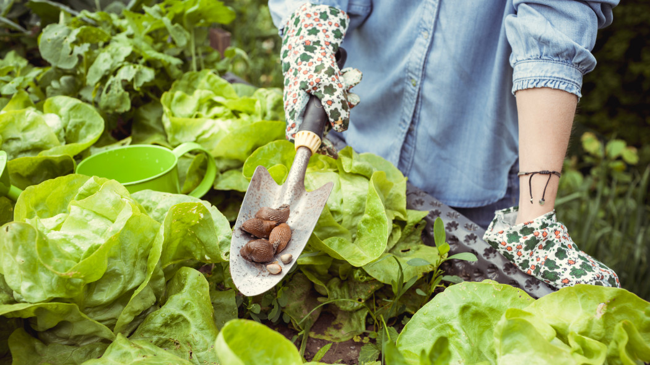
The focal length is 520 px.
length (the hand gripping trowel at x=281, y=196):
303 millimeters
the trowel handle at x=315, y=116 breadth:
31 millimeters
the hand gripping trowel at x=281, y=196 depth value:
611 millimeters
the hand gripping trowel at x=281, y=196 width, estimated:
87 millimeters
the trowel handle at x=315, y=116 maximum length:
135 millimeters
